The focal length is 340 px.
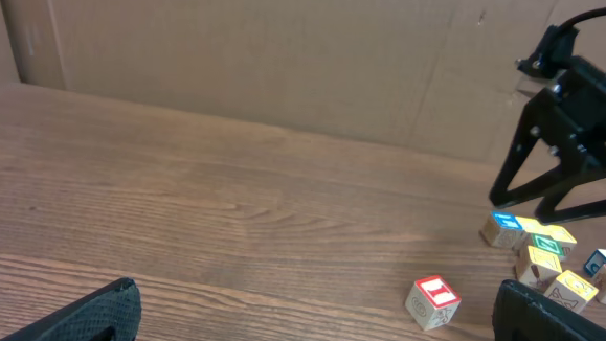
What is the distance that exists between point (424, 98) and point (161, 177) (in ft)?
1.43

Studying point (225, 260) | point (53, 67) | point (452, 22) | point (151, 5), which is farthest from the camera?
point (53, 67)

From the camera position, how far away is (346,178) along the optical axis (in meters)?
0.49

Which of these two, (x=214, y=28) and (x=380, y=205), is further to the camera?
(x=214, y=28)

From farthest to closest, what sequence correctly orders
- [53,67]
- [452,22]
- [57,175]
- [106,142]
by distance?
[53,67], [452,22], [106,142], [57,175]

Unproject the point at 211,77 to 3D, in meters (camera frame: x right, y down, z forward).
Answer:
(-0.160, -0.163, 0.606)

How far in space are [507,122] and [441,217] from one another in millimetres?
271

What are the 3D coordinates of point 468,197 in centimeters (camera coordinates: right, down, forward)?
(24.8, 4.0, 49.9)

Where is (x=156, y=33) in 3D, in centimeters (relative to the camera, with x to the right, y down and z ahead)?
(-24.7, -23.0, 58.1)

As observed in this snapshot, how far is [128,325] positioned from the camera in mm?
83

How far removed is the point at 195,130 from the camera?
55.9cm

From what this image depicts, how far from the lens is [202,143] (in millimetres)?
522

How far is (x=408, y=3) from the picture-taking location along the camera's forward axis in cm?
51.6

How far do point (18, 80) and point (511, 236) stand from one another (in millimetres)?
852

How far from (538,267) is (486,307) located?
7.5 cm

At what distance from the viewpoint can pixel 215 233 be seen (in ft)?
1.16

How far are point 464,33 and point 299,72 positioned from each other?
0.879ft

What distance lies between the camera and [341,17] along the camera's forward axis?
21.05 inches

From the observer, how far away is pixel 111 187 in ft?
1.29

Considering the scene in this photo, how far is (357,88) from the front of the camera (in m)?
0.59

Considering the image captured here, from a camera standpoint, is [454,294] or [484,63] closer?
[454,294]

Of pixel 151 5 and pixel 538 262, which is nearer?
pixel 538 262

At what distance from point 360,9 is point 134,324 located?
542 millimetres
